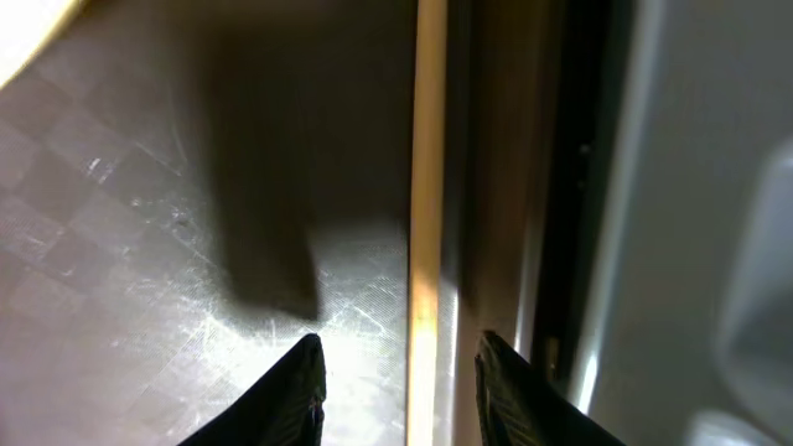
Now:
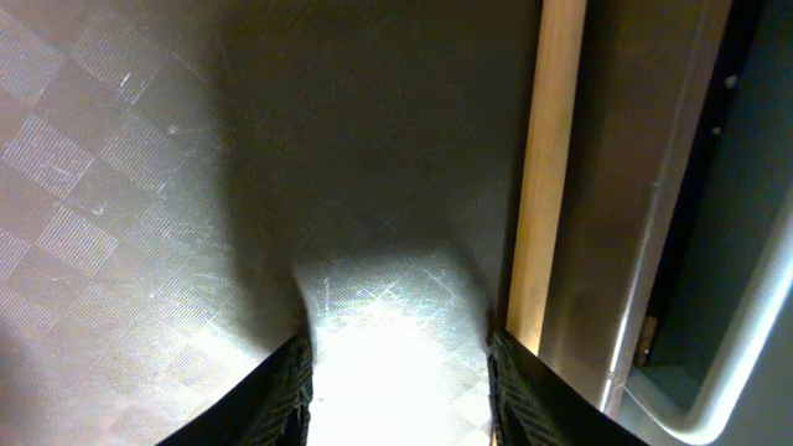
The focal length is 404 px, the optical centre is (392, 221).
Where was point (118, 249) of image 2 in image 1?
[85, 305]
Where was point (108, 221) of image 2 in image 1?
[76, 280]
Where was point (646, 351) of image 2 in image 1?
[552, 366]
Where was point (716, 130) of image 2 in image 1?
[580, 185]
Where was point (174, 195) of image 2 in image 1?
[136, 256]
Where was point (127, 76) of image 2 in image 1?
[95, 161]
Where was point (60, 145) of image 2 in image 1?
[34, 219]
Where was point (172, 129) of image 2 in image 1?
[135, 202]
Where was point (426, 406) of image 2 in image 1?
[368, 429]
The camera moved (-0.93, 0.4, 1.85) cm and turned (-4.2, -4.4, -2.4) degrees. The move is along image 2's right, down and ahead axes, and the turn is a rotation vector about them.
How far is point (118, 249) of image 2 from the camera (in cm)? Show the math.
Match in image 1: (85, 305)
Lens distortion: small
With the camera's turn undone = (85, 305) rotated by (4.2, 4.4, 2.4) degrees = (132, 260)
Parallax in x = 132 - 118 = 14 px
Pixels from centre = 132 - 392 = -260 px
Depth = (focal length * move right - pixels from centre * move ahead) / parallax = (404 * (-0.93) - (-260) * 1.85) / 14 = (-375.72 - (-481)) / 14 = 105.28 / 14 = 7.5 cm
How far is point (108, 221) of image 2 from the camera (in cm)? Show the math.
Match in image 1: (76, 280)
Lens distortion: small
With the camera's turn undone = (76, 280) rotated by (4.2, 4.4, 2.4) degrees = (124, 236)
Parallax in x = 124 - 108 = 16 px
Pixels from centre = 124 - 392 = -268 px
Depth = (focal length * move right - pixels from centre * move ahead) / parallax = (404 * (-0.93) - (-268) * 1.85) / 16 = (-375.72 - (-495.8)) / 16 = 120.08 / 16 = 7.5 cm
